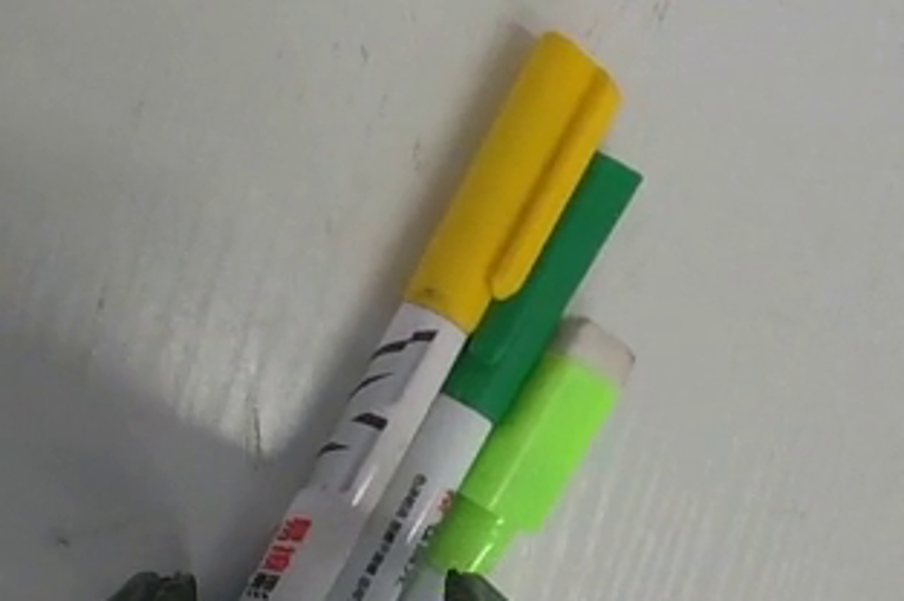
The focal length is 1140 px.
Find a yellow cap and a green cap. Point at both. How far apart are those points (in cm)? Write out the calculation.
Yellow cap: at (547, 131), depth ≈ 15.1 cm
Green cap: at (515, 333), depth ≈ 15.6 cm
Gap across the image ≈ 2.7 cm
Depth gap = 15.6 - 15.1 = 0.5 cm
Straight-line distance = √(gap across the image² + depth gap²) = √(2.7² + 0.5²) = 2.7 cm
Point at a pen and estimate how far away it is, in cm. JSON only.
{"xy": [521, 475], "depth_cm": 16.0}
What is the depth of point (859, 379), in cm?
19.6
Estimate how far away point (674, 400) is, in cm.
18.0
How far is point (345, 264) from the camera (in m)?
0.152
